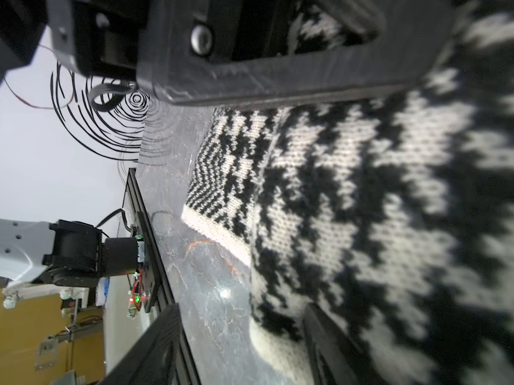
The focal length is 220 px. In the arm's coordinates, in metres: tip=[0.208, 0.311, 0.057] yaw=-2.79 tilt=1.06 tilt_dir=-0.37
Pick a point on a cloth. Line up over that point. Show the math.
Cloth: pixel (383, 206)
Going straight down, the gripper lands at: (272, 307)
Offset right in the picture ≈ 0.051 m
Offset up in the picture ≈ 0.043 m
Picture right, in the arm's axes = (cos(yaw), sin(yaw)) = (cos(-2.79), sin(-2.79)) = (-0.939, -0.344)
Picture up, in the arm's axes = (-sin(yaw), cos(yaw)) = (0.344, -0.939)
Move = offset right · picture right + offset up · picture up = 0.051 · (-0.939, -0.344) + 0.043 · (0.344, -0.939) = (-0.033, -0.058) m
Goal = tip + move = (0.208, 0.311) + (-0.033, -0.058) = (0.175, 0.253) m
Distance to move = √((-0.033)² + (-0.058)²) = 0.067 m
Lined up to begin with (within 0.02 m)? 0.067 ≥ 0.02, so no
